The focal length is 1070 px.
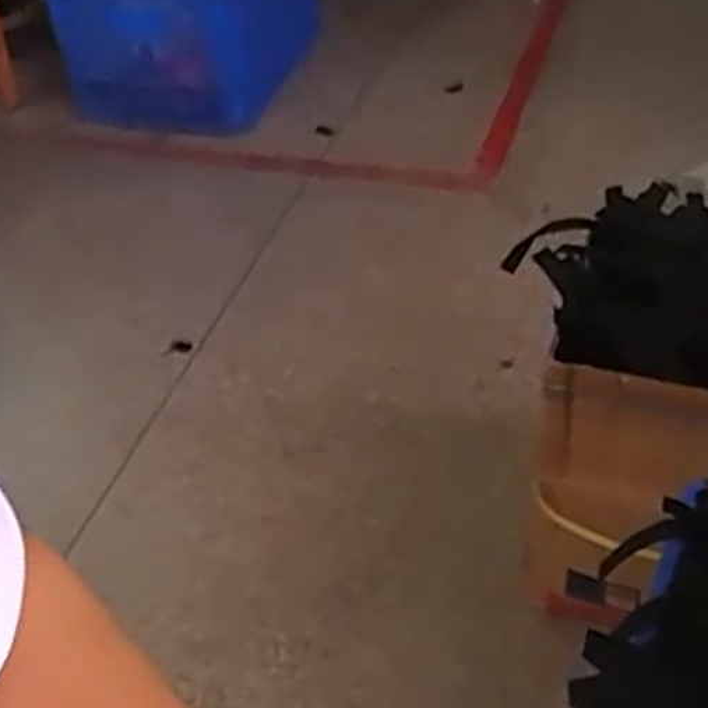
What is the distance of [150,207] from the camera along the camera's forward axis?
7.208 feet

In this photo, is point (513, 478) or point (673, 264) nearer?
point (673, 264)

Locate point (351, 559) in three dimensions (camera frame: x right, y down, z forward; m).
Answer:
(-0.002, 0.276, 1.421)

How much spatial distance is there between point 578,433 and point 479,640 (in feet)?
1.091

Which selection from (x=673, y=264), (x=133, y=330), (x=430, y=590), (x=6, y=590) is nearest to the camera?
(x=6, y=590)

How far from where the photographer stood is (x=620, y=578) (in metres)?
1.202

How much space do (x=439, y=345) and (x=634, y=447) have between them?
0.760 m

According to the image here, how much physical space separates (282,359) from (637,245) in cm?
70.2

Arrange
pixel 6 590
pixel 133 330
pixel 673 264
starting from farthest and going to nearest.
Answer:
pixel 133 330 > pixel 673 264 > pixel 6 590

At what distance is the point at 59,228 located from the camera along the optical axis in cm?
221.6

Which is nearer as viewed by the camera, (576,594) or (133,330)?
(576,594)

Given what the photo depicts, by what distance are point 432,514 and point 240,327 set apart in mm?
543

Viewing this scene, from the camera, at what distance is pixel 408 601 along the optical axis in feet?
4.468

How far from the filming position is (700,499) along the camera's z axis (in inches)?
40.80

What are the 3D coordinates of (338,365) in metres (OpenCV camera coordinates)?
(-0.020, 0.022, 1.700)

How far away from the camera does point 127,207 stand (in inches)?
86.89

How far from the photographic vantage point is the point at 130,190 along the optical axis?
7.400ft

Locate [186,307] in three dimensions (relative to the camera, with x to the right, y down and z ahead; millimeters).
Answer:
(-282, -72, 1921)

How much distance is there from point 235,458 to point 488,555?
42.3cm

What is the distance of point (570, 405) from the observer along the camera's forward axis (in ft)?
3.639

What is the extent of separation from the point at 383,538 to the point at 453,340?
19.07 inches

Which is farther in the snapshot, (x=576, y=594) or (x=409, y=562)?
(x=409, y=562)

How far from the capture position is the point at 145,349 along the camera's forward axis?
184.2 cm
